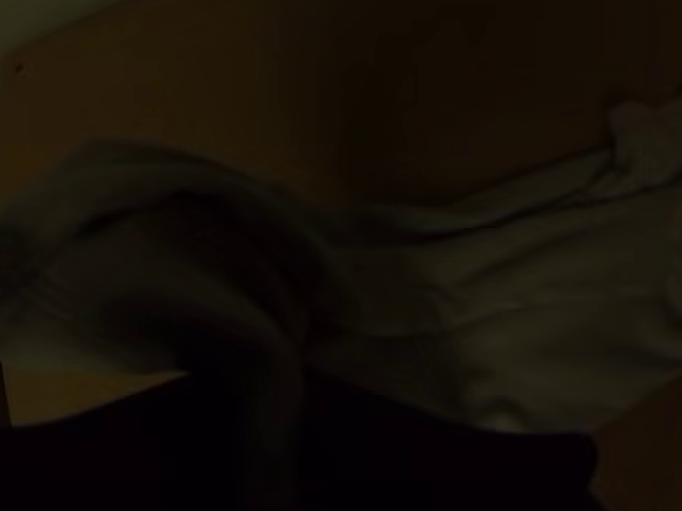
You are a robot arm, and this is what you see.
Q: Work out how far the pale shirt located at 574,274 is from the camera's viewpoint.
A: Its depth is about 229 millimeters.
Q: I'd like the distance from the camera to pixel 356,91.
A: About 297 millimeters from the camera.
Q: Estimate the true distance between pixel 204,131 and the pale shirt located at 574,274.
A: Around 251 millimeters.
Q: Distance between pixel 487,325 and pixel 170,125 please
A: 241 millimeters
